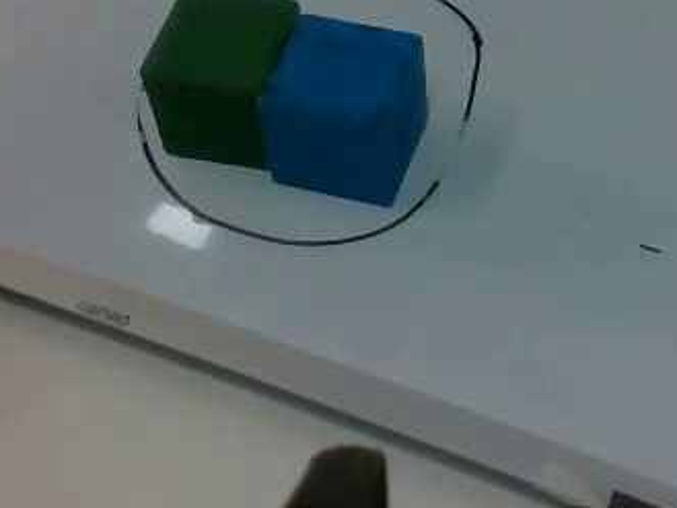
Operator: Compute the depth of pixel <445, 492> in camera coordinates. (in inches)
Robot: It's roughly 16.5 in from the lens.
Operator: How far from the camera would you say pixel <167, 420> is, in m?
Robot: It's roughly 0.448 m from the lens.
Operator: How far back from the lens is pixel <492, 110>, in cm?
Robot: Maybe 51.9 cm.
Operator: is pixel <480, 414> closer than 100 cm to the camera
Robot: Yep.
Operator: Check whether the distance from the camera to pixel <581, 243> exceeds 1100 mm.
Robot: Nope.
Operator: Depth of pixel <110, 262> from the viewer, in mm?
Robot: Roughly 489 mm.
